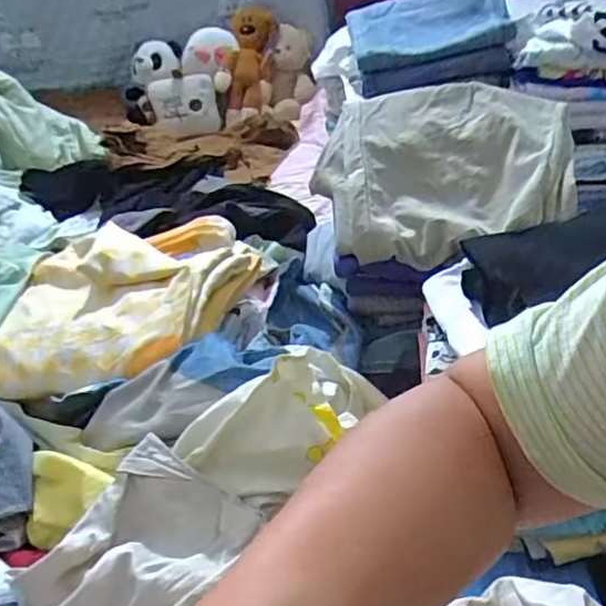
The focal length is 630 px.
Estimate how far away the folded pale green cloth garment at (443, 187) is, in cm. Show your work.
Opposite edges: (309, 181), (575, 179)
True span ~ 28.8 cm
Span in pixels = sqrt((575 - 309)**2 + (181 - 179)**2) = 266 px
Distance from the camera = focal length * true span / span in pixels = 630 * 28.8 / 266 = 68.2 cm
